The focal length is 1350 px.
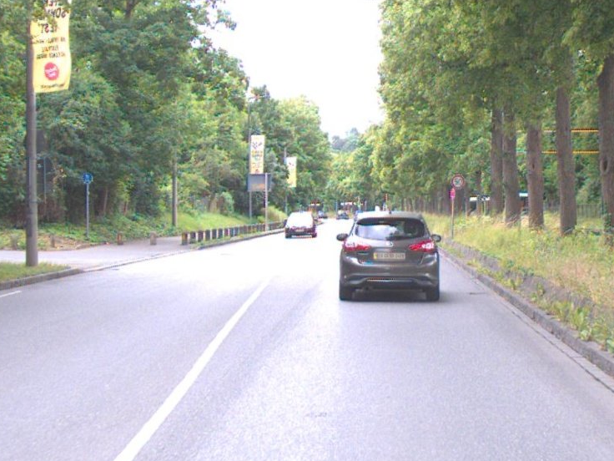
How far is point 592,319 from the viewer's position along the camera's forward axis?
1530 cm

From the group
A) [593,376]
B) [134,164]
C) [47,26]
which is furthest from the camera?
[134,164]

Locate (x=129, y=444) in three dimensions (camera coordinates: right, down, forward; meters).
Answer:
(-1.17, 1.35, 9.06)

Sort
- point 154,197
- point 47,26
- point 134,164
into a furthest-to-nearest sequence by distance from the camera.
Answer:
1. point 154,197
2. point 134,164
3. point 47,26

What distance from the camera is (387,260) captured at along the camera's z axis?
22685mm

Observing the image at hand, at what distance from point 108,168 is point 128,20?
8.80 m

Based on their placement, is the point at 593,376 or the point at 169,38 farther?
the point at 169,38

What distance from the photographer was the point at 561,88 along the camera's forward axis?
33.1m

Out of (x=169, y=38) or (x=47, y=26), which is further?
(x=169, y=38)

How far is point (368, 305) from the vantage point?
22527mm

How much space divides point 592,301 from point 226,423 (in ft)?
27.1

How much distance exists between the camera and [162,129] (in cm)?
6148

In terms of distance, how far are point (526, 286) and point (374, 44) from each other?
14195 millimetres

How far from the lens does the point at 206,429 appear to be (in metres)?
9.75

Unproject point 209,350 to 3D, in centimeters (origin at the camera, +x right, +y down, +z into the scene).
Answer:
(-107, 126, 1511)

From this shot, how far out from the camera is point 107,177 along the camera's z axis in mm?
59289

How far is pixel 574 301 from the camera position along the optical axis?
57.2ft

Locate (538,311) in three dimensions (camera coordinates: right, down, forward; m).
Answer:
(3.39, 1.13, 19.58)

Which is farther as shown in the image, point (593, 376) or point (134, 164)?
point (134, 164)

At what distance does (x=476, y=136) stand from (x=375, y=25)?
34258 mm

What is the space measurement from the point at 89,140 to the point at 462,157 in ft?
62.5

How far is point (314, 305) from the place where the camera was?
22600mm

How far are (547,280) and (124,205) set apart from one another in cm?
5124
